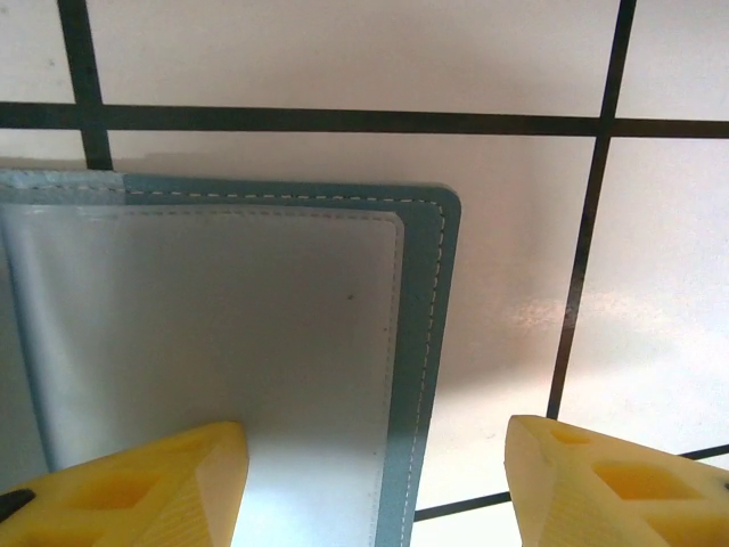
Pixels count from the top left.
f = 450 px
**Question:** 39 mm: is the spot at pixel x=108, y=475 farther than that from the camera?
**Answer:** yes

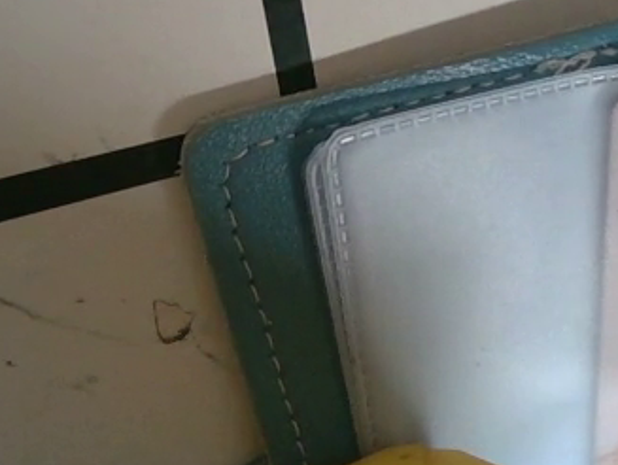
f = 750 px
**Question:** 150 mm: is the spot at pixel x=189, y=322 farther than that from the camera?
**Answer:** no

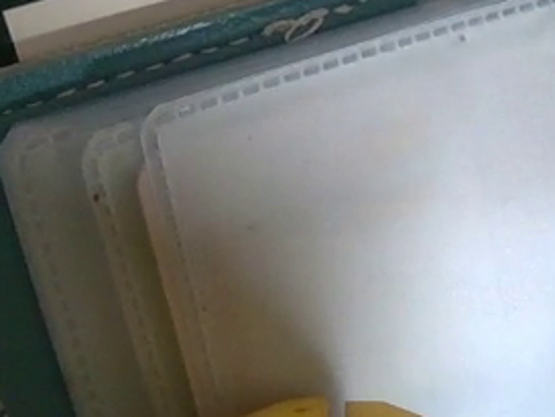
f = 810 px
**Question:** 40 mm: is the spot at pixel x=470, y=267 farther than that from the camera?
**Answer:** yes

